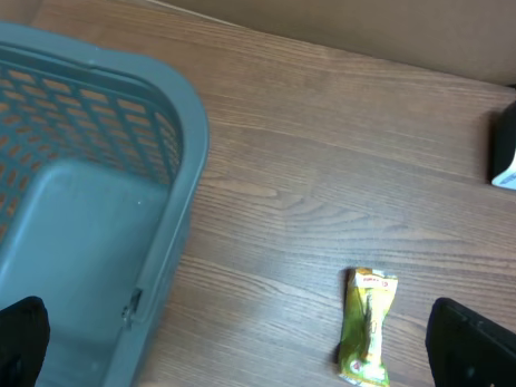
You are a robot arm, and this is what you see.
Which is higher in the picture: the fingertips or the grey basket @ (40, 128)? The grey basket @ (40, 128)
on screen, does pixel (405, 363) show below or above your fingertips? Below
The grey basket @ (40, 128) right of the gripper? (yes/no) No
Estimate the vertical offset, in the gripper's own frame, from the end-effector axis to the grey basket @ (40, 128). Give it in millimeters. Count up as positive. -50
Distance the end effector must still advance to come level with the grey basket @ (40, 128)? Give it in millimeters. 339
